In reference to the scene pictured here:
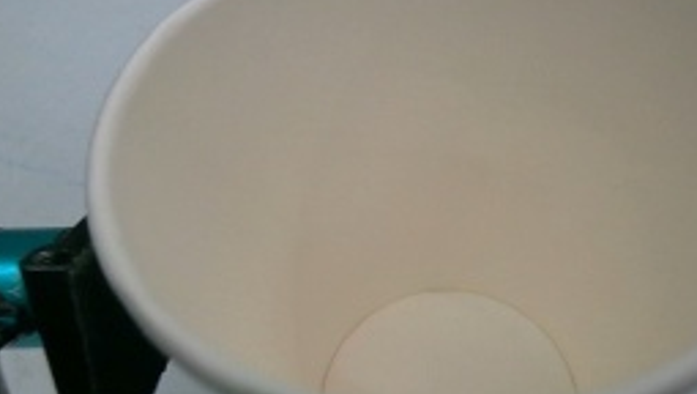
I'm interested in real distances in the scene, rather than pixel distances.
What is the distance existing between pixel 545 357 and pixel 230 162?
0.071 metres

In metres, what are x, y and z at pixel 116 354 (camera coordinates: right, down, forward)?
(-0.030, 0.020, 0.078)

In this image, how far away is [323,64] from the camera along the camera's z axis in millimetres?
91

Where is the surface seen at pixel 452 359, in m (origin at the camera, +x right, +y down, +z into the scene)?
(0.021, 0.033, 0.119)

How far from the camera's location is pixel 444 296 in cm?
13.1

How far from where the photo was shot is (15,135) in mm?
235

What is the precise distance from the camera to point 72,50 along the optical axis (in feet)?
0.900

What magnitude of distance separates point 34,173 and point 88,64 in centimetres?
6.8

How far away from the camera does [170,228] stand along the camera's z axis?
7.1 centimetres

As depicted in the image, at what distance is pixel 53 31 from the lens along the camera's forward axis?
0.290m

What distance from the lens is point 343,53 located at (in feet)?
0.302

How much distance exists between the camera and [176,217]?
0.072m

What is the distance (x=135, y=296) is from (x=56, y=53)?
0.849 ft

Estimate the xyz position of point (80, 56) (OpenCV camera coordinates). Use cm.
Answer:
(-11.7, -6.2, 26.9)

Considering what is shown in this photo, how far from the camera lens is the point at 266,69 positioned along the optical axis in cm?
8.7
